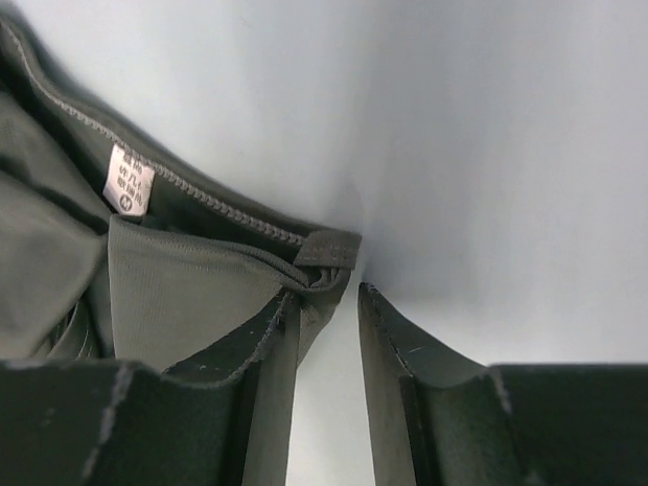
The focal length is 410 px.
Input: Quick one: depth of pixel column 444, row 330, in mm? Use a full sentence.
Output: The z-distance from the camera to pixel column 444, row 330 is 152mm.
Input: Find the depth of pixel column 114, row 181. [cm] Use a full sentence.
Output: The distance from the camera to pixel column 114, row 181 is 17.4cm.
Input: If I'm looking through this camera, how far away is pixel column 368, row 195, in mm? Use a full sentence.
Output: From the lens, pixel column 368, row 195 is about 140mm away.
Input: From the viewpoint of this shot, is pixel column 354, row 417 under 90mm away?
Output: No
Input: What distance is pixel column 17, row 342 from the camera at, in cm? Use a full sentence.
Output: The distance between the lens and pixel column 17, row 342 is 21.9cm.
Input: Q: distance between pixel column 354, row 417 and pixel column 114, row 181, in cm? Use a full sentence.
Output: From pixel column 354, row 417 to pixel column 114, row 181 it is 15.2cm.
